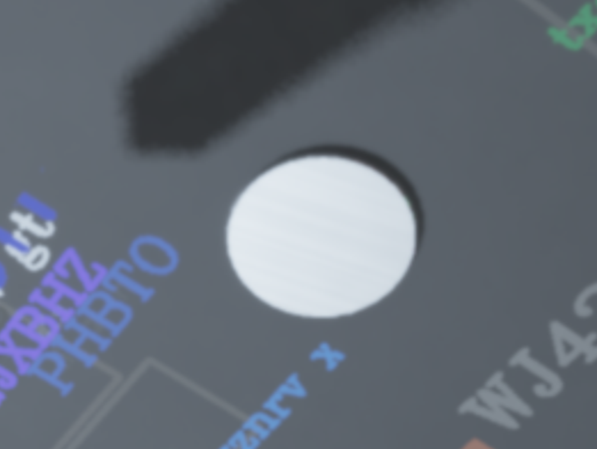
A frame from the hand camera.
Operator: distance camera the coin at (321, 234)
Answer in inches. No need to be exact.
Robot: 8 in
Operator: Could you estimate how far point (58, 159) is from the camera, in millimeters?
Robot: 189 mm
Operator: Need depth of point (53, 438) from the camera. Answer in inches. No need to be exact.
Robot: 8 in
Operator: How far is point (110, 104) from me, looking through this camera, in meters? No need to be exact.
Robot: 0.19 m
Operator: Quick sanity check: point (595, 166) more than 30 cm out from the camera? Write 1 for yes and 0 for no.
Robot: 0
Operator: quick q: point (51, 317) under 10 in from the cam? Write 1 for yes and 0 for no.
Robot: 1
